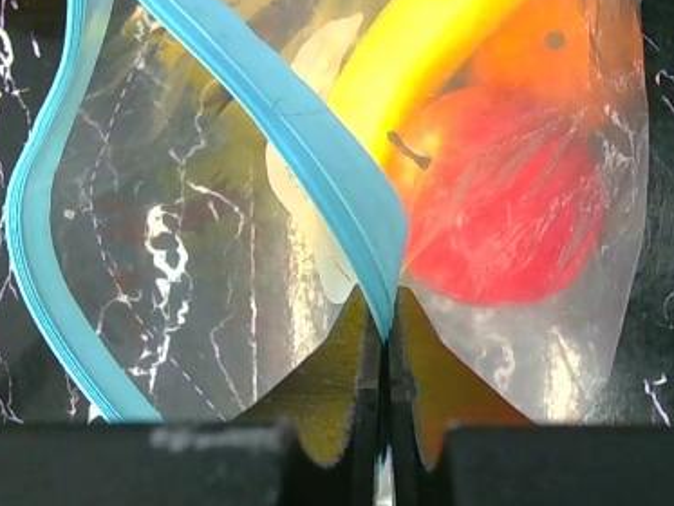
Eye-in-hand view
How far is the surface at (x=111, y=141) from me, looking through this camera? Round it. Approx. 0.40 metres
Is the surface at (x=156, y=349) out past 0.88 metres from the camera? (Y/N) N
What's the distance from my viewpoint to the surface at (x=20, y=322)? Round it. Approx. 0.44 metres
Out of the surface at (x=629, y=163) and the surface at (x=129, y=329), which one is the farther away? The surface at (x=129, y=329)
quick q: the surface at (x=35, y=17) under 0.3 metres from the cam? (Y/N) N
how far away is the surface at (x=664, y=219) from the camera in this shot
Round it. Approx. 0.32 metres
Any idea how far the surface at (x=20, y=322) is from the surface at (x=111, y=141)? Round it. Approx. 0.13 metres
